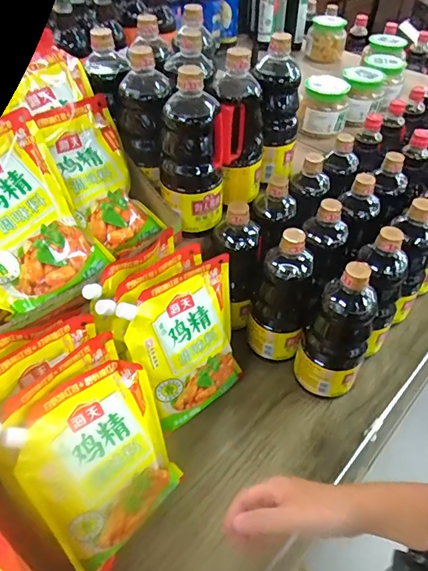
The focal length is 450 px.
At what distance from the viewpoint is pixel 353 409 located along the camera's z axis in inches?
29.25

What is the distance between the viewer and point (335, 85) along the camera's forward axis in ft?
3.19

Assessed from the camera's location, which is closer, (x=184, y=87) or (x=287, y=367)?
(x=184, y=87)

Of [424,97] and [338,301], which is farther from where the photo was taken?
[424,97]

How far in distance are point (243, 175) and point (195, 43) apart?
221 millimetres

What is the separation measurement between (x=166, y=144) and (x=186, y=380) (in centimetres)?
35.1

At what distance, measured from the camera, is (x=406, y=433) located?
75.30 inches

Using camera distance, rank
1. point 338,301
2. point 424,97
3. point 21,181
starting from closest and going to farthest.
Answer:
1. point 21,181
2. point 338,301
3. point 424,97

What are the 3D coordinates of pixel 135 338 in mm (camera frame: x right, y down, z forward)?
(-104, 69, 588)

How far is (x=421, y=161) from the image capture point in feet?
3.00

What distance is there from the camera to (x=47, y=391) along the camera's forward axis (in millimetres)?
496

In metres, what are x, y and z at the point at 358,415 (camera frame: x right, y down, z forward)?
(0.239, 0.215, 0.735)

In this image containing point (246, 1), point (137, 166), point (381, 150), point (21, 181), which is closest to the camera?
point (21, 181)

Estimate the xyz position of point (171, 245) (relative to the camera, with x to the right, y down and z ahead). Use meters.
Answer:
(-0.067, -0.063, 0.698)

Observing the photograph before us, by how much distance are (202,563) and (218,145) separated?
0.61 metres

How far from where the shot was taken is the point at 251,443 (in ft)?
2.36

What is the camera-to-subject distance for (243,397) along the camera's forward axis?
76.7 centimetres

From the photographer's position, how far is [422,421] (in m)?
1.88

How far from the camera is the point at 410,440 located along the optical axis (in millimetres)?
1908

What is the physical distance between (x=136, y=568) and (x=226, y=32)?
4.520 feet

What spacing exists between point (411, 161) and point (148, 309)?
639 mm

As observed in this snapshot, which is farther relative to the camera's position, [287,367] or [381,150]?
[381,150]

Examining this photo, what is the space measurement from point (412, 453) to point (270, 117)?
1.69 meters
